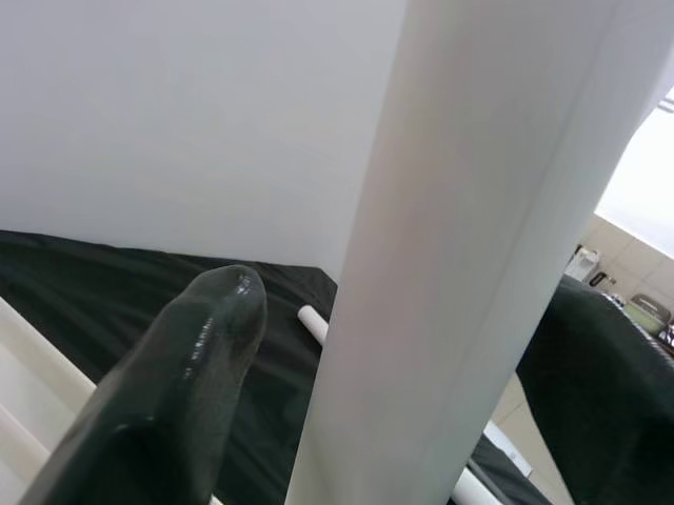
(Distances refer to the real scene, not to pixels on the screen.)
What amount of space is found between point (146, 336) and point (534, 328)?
0.203ft

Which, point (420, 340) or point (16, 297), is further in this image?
point (16, 297)

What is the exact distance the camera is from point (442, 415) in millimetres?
69

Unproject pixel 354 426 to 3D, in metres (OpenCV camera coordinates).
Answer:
(0.002, 0.032, 0.078)

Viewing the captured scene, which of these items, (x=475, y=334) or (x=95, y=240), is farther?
(x=95, y=240)

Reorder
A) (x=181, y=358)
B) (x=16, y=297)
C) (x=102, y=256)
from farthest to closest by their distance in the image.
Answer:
1. (x=102, y=256)
2. (x=16, y=297)
3. (x=181, y=358)

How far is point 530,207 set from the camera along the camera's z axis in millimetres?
57

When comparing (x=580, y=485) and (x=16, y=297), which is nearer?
(x=580, y=485)

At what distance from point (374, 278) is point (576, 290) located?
0.035 meters

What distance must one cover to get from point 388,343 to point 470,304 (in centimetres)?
1.4

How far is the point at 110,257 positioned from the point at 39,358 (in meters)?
0.205

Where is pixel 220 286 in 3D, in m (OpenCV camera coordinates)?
(-0.023, 0.006, 0.081)

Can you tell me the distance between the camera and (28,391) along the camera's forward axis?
0.289 m

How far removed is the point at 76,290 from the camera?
17.07 inches

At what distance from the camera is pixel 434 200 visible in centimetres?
6.2

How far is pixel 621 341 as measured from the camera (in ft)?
0.210

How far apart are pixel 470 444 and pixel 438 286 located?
0.034 metres

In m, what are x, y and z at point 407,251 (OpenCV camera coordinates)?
(0.010, 0.000, 0.066)

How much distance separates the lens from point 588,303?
0.070 m

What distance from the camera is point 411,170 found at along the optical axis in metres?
0.063

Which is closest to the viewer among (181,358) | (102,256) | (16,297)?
(181,358)

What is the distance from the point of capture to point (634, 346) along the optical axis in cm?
6.3
